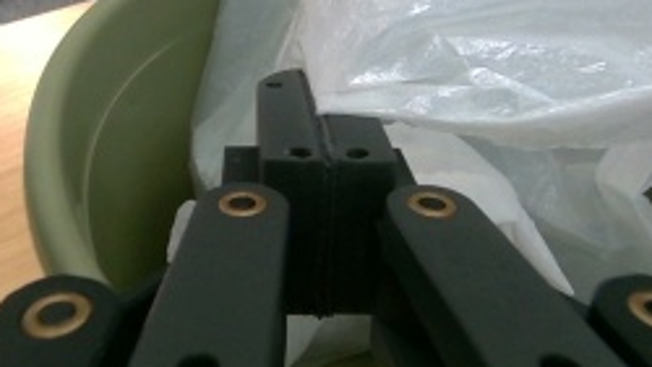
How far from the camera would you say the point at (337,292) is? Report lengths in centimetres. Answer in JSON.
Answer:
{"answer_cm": 9.5}
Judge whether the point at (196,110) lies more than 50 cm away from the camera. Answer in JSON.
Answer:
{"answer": false}
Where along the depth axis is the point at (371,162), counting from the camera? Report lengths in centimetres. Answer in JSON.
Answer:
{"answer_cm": 8.7}
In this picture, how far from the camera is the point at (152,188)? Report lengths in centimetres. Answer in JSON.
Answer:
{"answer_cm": 21.7}
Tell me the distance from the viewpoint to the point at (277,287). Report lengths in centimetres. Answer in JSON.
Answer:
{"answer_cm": 6.3}
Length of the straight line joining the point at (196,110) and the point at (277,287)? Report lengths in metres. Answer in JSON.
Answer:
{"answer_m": 0.170}
